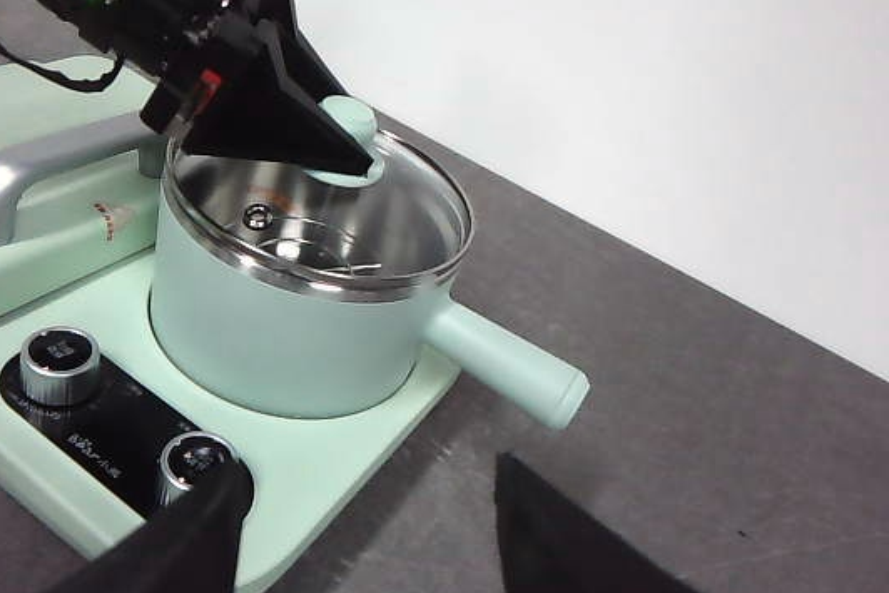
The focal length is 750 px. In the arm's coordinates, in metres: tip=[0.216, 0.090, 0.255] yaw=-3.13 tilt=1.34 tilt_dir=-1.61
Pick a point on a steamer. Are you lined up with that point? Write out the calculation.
Steamer: at (289, 338)
Spot straight below the gripper: below the image
Gap right in the image ~ -0.008 m
Gap up in the image ~ 0.185 m
Image right, in the arm's axes = (cos(yaw), sin(yaw)) = (cos(-3.13), sin(-3.13)) = (-1.000, -0.012)
Image up, in the arm's axes = (-sin(yaw), cos(yaw)) = (0.012, -1.000)
Move = gap right * image right + gap up * image up = -0.008 * (-1.000, -0.012) + 0.185 * (0.012, -1.000) = (0.010, -0.185) m
Goal = tip + move = (0.216, 0.090) + (0.010, -0.185) = (0.226, -0.095) m
Distance to move = sqrt(0.010**2 + (-0.185)**2) = 0.185 m
Lined up (within 0.02 m)? 0.185 >= 0.02, so no
